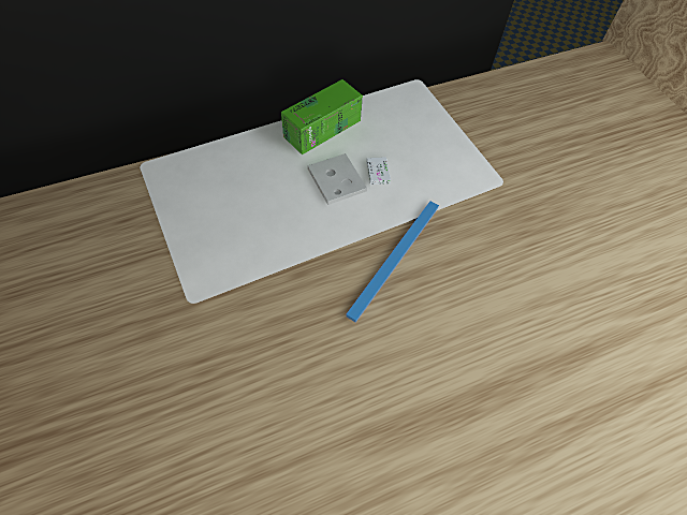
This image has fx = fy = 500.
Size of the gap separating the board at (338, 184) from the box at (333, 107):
3 centimetres
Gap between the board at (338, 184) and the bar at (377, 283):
10 centimetres
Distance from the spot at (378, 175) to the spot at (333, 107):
14 centimetres
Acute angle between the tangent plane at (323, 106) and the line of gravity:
90°
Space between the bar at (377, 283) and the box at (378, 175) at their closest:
8 centimetres
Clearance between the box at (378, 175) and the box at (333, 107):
8 centimetres
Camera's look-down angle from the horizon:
58°
